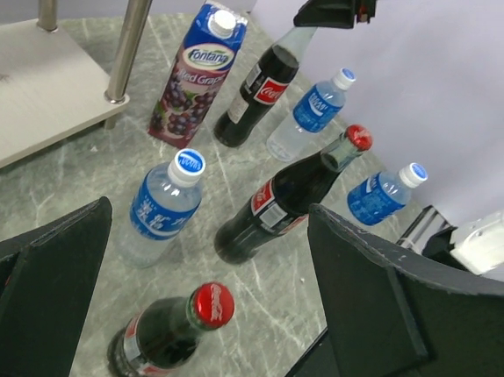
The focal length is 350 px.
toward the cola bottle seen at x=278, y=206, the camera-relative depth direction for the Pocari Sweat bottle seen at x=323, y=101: closer
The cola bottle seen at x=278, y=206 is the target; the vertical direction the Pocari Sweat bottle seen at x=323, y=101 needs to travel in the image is down.
